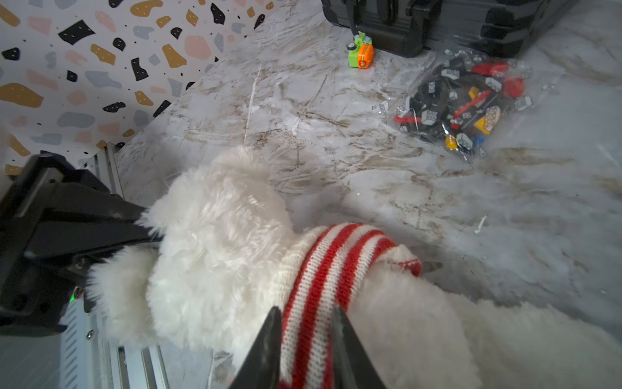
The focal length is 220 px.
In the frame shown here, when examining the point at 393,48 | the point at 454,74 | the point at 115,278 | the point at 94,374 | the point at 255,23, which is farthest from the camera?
the point at 255,23

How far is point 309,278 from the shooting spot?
0.10 metres

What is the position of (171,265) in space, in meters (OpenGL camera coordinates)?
(-0.079, -0.040, -0.129)

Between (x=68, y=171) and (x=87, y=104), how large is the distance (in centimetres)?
48.5

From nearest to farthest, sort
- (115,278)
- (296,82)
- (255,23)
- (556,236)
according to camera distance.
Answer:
1. (115,278)
2. (556,236)
3. (296,82)
4. (255,23)

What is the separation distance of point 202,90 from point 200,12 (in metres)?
0.20

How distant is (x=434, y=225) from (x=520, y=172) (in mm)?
88

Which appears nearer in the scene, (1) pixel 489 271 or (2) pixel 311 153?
(1) pixel 489 271

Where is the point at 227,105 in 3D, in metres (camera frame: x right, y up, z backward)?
(-0.156, 0.161, -0.433)

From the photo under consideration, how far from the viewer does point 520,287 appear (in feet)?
0.53

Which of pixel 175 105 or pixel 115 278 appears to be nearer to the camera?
pixel 115 278

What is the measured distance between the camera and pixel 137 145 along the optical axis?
48.6 cm

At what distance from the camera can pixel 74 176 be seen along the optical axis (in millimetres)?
167

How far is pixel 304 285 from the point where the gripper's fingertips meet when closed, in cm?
1.2

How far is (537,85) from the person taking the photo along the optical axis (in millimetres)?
221

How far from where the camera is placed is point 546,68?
0.23 metres

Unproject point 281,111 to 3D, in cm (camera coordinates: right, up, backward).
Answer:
(-4.1, 12.5, -36.3)

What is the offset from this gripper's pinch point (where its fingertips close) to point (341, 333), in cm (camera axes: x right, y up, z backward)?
(1.3, 0.5, 1.8)

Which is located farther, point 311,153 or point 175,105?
point 175,105

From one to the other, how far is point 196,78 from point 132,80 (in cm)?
14.3

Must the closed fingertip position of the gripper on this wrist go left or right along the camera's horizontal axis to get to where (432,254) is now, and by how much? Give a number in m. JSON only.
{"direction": "right", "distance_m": 0.112}

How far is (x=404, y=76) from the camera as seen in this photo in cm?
30.3

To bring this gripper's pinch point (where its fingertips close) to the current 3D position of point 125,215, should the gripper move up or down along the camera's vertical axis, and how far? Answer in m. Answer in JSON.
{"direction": "up", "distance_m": 0.036}

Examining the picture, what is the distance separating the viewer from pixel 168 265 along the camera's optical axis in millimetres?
130

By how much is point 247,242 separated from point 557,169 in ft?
0.86

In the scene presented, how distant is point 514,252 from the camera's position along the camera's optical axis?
17.3 cm

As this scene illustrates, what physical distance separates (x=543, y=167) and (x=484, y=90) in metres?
0.08
